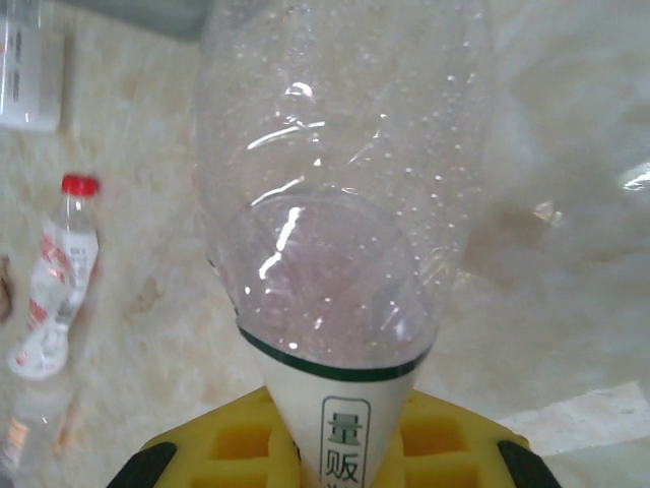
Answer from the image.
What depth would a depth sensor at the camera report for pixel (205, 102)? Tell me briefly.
12 inches from the camera.
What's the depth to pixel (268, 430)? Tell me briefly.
About 3 inches.
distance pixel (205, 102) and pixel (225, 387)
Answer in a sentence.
I get 9 inches.
